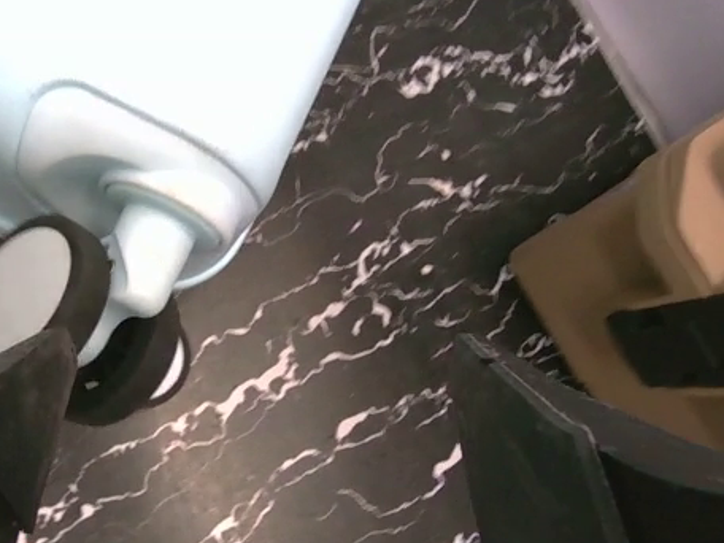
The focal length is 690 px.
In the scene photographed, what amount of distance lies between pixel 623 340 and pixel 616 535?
0.355 meters

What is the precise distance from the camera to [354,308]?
1.526 ft

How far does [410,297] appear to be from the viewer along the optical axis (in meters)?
0.483

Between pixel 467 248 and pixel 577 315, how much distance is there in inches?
3.48

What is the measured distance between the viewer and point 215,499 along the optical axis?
40.3 cm

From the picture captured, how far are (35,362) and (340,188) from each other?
0.368 meters

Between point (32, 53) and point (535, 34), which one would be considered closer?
point (32, 53)

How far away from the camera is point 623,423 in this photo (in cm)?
9.7

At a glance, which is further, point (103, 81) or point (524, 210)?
point (524, 210)

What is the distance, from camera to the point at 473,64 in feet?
1.799

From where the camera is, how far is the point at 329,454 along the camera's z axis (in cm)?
43.7

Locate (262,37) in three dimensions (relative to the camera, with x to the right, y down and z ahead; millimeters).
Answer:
(-31, -73, 212)

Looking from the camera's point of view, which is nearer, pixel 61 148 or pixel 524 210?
pixel 61 148

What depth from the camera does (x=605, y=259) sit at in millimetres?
426

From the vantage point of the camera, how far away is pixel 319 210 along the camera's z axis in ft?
1.540

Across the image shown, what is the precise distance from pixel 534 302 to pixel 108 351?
36.4 cm

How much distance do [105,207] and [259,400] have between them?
0.239 m

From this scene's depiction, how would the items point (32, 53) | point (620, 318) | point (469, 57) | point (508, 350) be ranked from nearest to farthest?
point (32, 53) < point (620, 318) < point (508, 350) < point (469, 57)

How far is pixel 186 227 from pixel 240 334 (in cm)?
23.1

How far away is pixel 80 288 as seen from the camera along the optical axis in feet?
0.610

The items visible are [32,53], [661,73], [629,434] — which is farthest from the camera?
[661,73]

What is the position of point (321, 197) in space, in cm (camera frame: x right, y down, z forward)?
(-2.9, -5.1, 47.2)

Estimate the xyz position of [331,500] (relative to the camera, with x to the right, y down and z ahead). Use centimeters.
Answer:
(-2.0, 14.4, 43.2)
